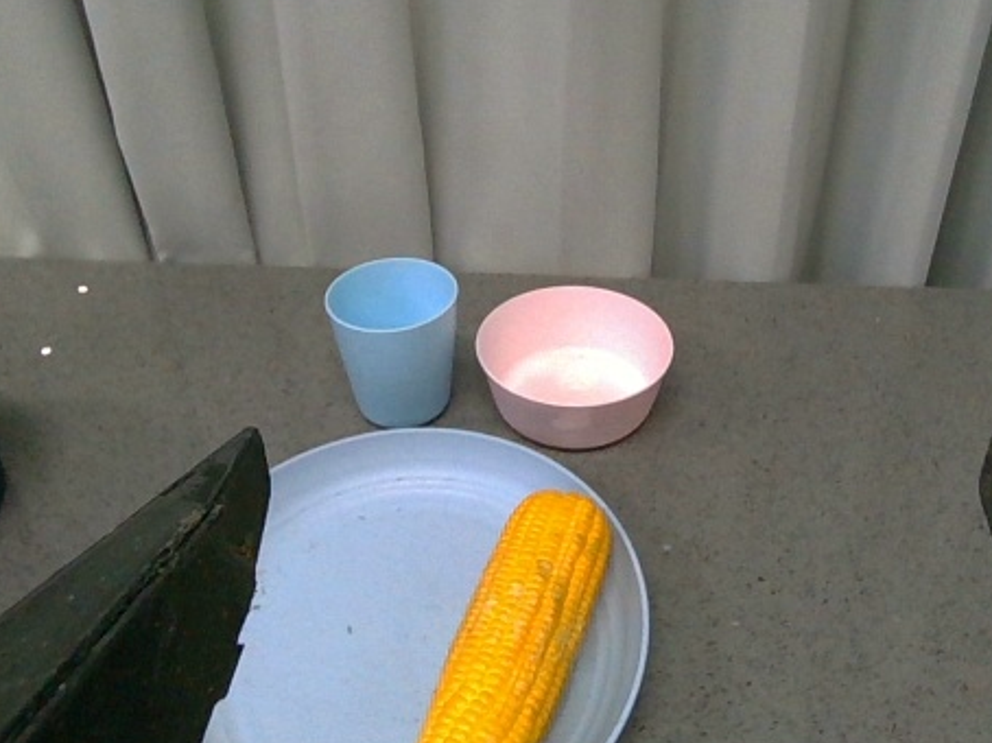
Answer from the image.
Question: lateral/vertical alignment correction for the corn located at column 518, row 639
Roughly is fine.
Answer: Aiming the tool tip at the corn located at column 518, row 639 without moving forward requires 2 cm left and 24 cm down.

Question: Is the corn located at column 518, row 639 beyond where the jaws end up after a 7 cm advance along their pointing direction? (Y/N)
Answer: Y

